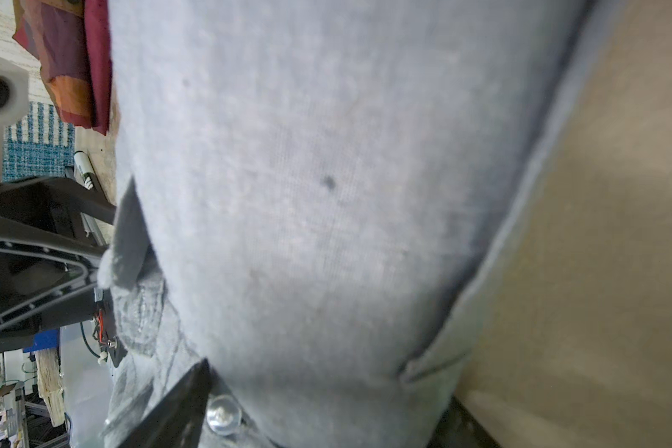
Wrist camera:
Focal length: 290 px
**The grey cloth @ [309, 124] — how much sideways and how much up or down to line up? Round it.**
right: 0.00 m, up: 0.08 m

